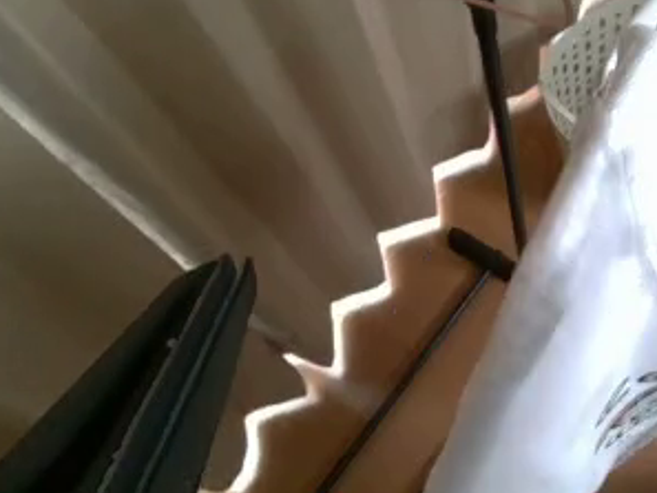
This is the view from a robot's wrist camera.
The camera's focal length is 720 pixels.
How much farther than point (x=319, y=149) is point (x=304, y=328) from the camera? (Unit: mm) No need to be exact. Return JSON. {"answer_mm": 188}
Estimate the true distance between point (x=36, y=76) and point (x=319, y=149). (Unit: mm) No need to be exact. Return JSON. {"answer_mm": 533}
If I'm looking through this camera, how far away is point (x=293, y=129)? (Unit: mm) No need to be exact. Return JSON. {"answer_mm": 1119}
Point (x=224, y=107) further away than point (x=14, y=71)? Return JSON. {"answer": true}
depth from camera for point (x=330, y=93)
(Unit: mm) No need to be exact. Return JSON. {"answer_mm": 1173}
what is distance between point (x=330, y=93) and point (x=224, y=107)
(Unit: mm) No need to be exact. Return JSON. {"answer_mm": 232}
Give me the depth of point (x=36, y=76). (Unit: mm) No need to be exact. Return JSON. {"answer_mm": 765}
So how far is point (x=304, y=328) from point (x=293, y=129)? (Unit: mm) No need to be exact. Return JSON. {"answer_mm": 445}
